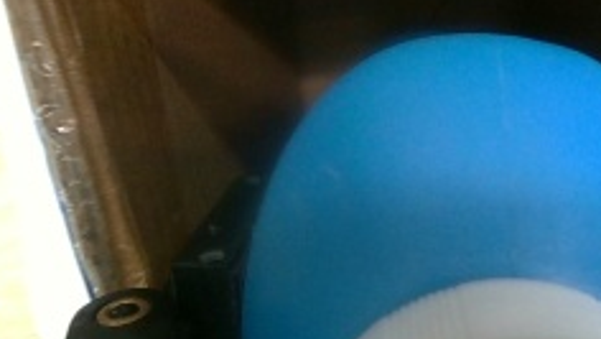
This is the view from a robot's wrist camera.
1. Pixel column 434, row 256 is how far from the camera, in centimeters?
roughly 6.4 centimeters
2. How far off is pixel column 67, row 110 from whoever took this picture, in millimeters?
roughly 76 millimeters
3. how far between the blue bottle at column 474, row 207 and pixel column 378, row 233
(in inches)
roughly 0.5 inches
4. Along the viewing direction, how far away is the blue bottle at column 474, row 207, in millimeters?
roughly 63 millimeters
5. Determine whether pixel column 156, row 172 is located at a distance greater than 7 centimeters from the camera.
yes
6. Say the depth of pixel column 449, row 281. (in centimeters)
roughly 6.4 centimeters
